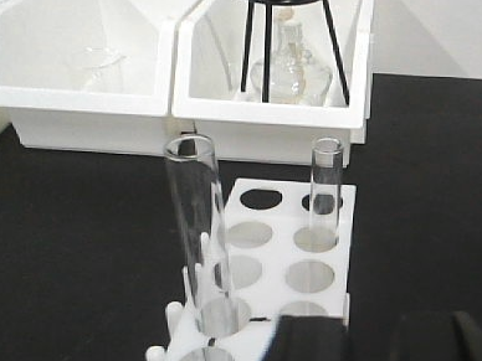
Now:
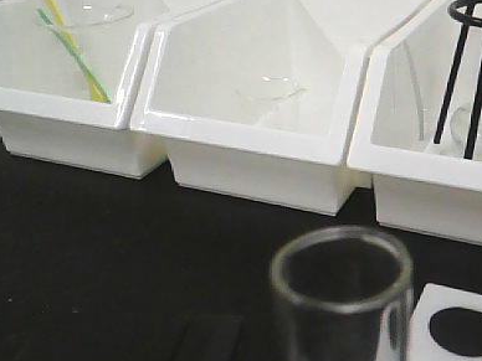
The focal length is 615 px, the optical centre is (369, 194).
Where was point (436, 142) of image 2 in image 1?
[242, 90]
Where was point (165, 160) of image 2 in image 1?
[8, 127]
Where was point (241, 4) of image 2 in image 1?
out of view
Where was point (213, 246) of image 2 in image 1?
[70, 190]
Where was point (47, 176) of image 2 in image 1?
out of view
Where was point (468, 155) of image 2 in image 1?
[265, 99]
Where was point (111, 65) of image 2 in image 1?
out of view
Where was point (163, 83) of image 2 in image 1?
out of view
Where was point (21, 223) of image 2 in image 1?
out of view
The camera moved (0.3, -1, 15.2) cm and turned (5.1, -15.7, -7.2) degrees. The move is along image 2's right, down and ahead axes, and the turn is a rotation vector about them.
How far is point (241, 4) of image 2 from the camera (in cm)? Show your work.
In image 1: out of view, so can't triangulate
Depth ≈ 51.2 cm
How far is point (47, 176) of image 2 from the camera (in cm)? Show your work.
In image 1: out of view, so can't triangulate
Depth ≈ 47.5 cm
